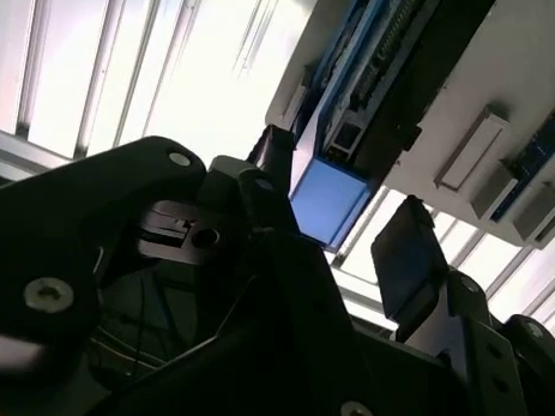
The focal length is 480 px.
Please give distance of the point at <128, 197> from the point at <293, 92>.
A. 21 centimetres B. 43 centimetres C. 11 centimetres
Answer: A
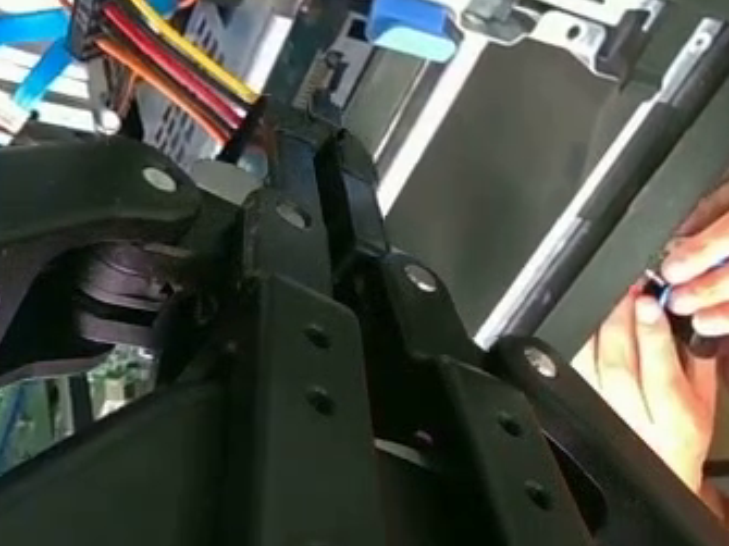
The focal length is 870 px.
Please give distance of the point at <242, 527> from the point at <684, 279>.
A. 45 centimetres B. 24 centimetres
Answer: A
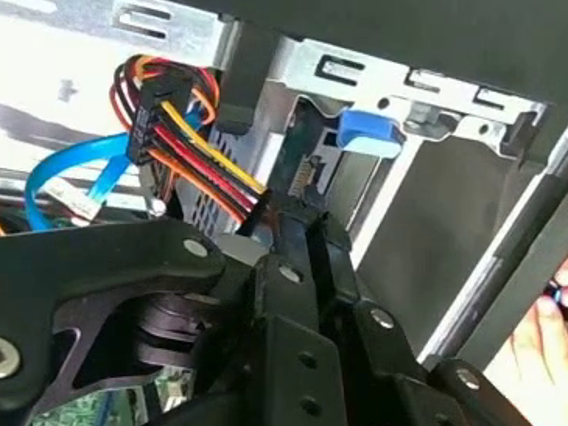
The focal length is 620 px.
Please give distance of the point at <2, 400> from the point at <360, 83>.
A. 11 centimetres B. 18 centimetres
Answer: A
